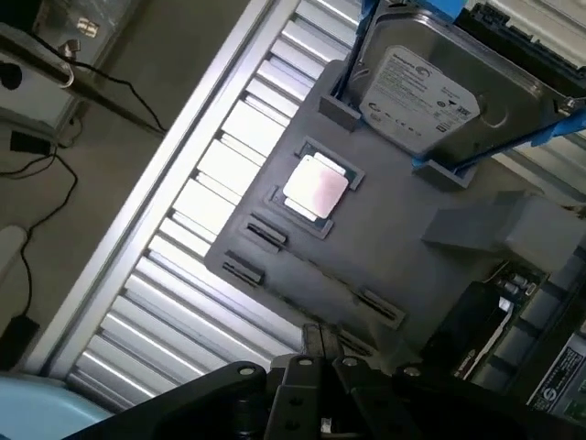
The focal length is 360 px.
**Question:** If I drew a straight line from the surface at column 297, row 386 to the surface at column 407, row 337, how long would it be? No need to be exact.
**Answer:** 0.23 m

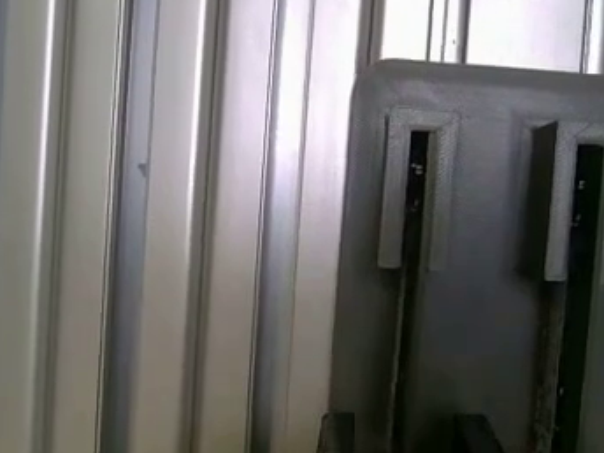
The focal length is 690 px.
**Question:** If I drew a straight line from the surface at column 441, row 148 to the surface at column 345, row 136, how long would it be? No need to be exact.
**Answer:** 0.03 m

